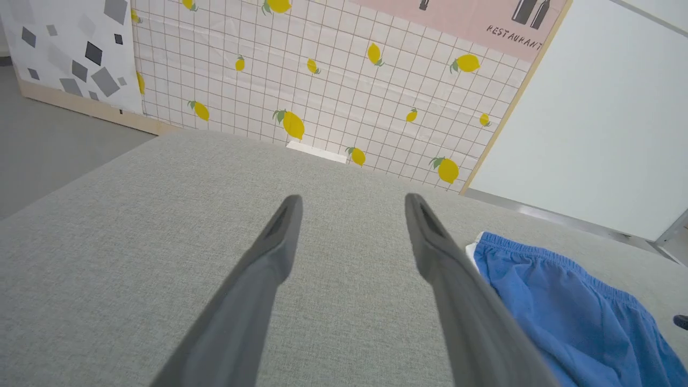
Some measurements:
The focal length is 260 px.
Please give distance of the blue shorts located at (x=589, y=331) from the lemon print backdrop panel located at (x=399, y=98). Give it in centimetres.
74.6 centimeters
